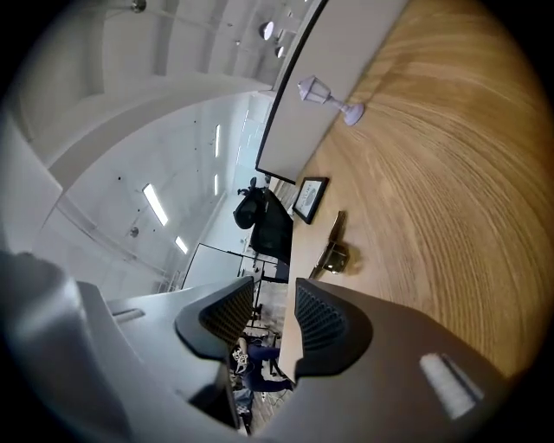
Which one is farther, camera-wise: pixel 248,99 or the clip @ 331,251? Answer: pixel 248,99
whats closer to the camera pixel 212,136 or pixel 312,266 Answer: pixel 312,266
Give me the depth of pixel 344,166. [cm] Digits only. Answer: 30.6
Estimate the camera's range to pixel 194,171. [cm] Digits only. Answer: 437.6
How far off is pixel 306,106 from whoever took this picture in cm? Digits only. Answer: 42.9
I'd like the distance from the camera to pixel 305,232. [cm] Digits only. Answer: 41.1
